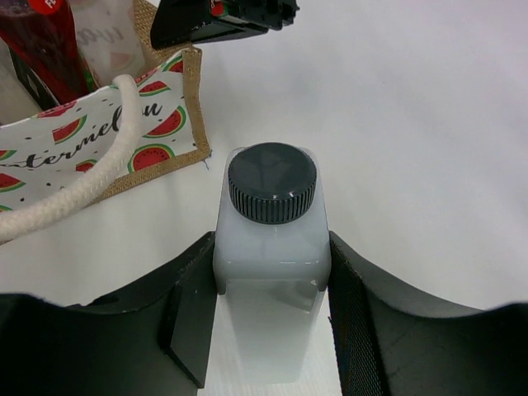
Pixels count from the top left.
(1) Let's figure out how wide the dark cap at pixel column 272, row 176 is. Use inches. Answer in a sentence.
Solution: The real width of the dark cap at pixel column 272, row 176 is roughly 1.2 inches.
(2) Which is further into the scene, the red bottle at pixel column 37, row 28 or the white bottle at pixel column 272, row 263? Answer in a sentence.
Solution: Given the red bottle at pixel column 37, row 28 and the white bottle at pixel column 272, row 263, the farther one from the lens is the red bottle.
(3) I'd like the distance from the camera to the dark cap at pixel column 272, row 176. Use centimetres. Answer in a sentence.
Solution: In this image, the depth of the dark cap at pixel column 272, row 176 is roughly 11.2 centimetres.
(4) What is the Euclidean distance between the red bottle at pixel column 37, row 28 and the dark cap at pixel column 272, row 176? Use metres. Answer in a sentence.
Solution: Between the red bottle at pixel column 37, row 28 and the dark cap at pixel column 272, row 176, the distance is 0.208 metres.
